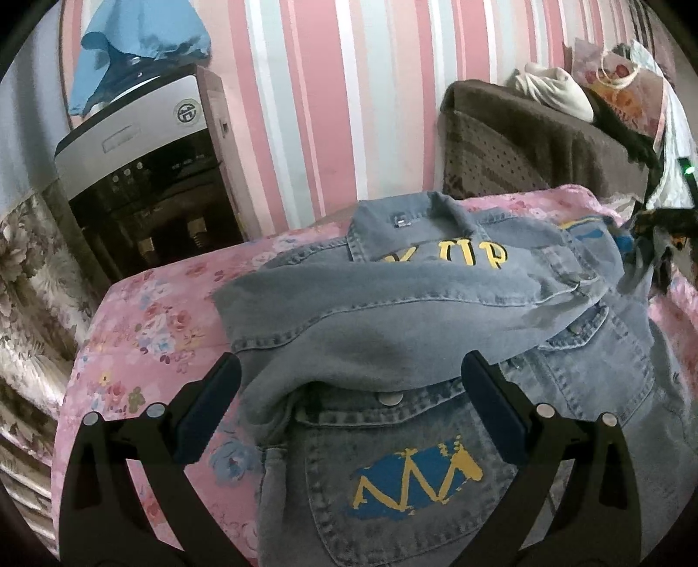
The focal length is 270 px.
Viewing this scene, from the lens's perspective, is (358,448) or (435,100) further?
(435,100)

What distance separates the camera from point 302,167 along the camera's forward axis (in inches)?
29.42

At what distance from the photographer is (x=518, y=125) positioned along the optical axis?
46.8cm

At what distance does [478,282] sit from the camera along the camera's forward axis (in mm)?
218

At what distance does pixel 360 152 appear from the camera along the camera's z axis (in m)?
0.761

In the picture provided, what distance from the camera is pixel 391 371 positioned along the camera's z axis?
0.160m

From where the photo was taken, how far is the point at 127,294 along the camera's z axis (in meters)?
0.314

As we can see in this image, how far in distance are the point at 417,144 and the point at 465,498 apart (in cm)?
89.5

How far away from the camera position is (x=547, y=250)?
262 millimetres

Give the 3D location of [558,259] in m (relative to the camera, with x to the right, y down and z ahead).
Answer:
(0.241, -0.024, 0.241)

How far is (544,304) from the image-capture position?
0.692 ft

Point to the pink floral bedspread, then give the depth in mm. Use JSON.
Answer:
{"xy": [144, 332], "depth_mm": 255}

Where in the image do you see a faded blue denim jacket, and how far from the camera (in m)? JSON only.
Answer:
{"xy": [436, 332], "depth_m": 0.177}

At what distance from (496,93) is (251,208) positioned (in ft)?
2.602

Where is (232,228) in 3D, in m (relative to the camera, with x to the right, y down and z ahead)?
(-0.232, -0.103, 0.496)

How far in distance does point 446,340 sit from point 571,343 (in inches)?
5.17

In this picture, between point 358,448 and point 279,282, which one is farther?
point 279,282

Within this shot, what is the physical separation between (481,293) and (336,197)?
2.303ft
